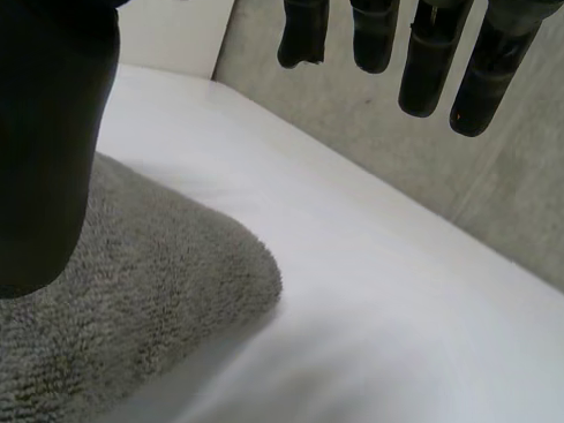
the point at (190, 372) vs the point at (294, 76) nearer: point at (190, 372)
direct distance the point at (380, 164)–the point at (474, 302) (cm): 33.1
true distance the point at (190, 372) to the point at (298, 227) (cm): 22.4
